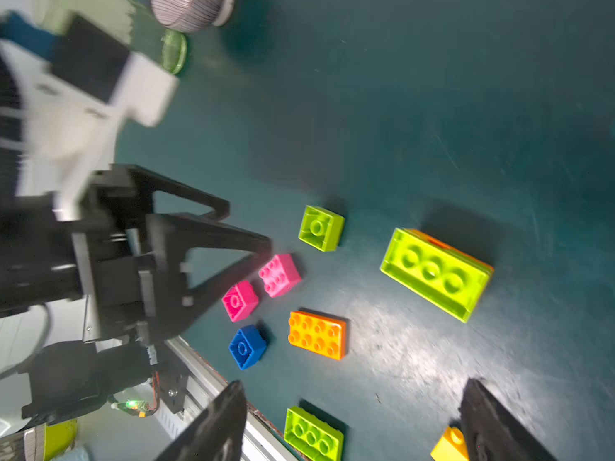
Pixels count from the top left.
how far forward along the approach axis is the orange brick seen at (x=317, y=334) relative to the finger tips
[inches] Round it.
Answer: About 6 inches.
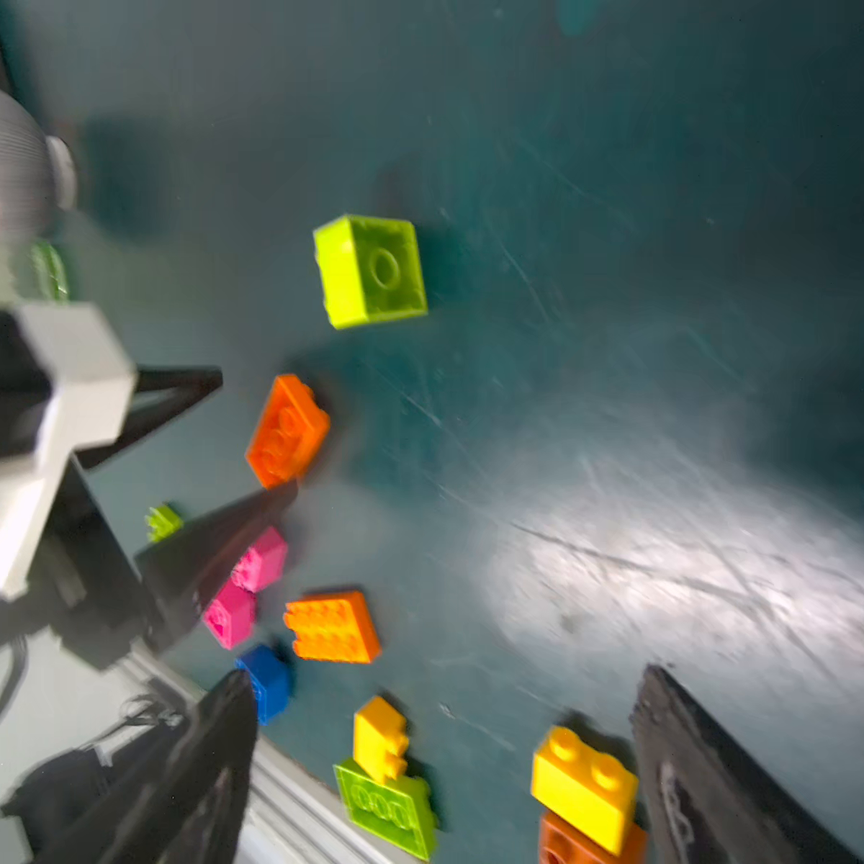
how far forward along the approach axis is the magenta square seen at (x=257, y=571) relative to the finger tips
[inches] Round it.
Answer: About 6 inches.
